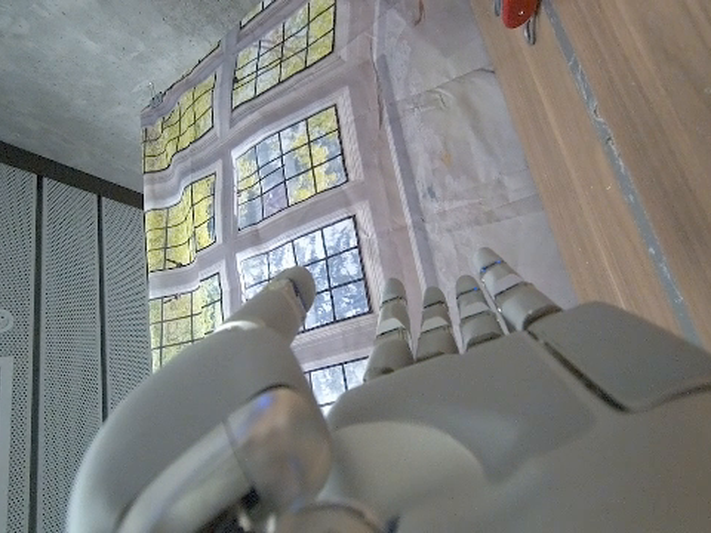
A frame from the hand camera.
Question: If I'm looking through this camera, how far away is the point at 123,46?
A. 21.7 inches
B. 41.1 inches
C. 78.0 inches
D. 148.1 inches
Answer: B

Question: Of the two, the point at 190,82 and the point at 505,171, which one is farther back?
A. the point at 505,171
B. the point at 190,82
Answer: B

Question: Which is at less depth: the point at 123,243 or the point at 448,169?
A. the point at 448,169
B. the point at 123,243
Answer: A

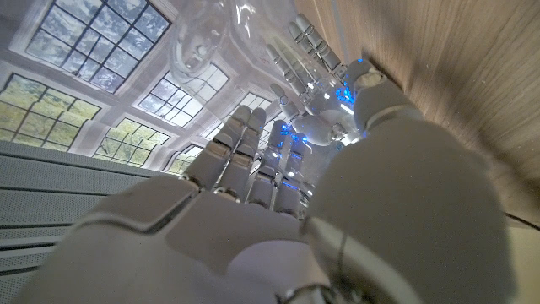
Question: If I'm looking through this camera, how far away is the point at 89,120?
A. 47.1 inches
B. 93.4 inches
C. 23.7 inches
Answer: C

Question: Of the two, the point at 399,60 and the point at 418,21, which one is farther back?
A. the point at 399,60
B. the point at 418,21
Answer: A

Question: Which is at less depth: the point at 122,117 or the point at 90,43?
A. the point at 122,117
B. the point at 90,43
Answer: B

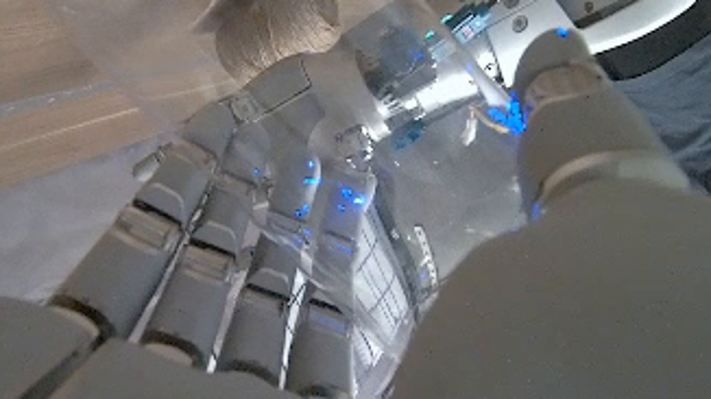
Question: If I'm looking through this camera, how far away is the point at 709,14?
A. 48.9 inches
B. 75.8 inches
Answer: A

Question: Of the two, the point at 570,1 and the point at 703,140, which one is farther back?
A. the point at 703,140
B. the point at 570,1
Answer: A

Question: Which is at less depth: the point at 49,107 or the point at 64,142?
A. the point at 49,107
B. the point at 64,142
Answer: A

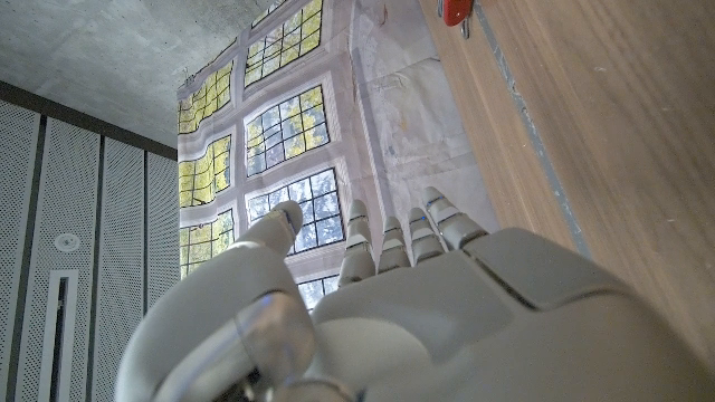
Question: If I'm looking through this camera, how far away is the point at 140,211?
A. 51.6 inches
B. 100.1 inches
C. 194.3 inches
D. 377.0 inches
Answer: A

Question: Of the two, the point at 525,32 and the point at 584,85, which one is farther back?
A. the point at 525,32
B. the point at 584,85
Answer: A

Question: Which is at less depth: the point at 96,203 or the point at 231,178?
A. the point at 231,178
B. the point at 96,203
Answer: A

